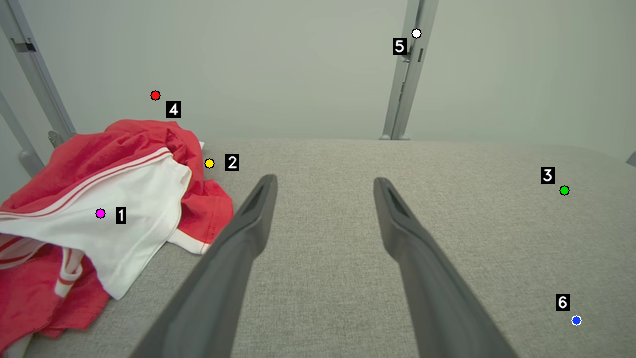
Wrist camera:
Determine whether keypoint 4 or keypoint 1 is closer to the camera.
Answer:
keypoint 1
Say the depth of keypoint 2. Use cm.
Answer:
34.6 cm
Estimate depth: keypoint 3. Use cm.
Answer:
32.5 cm
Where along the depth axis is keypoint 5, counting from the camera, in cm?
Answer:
60.7 cm
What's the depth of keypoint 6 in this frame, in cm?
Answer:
18.1 cm
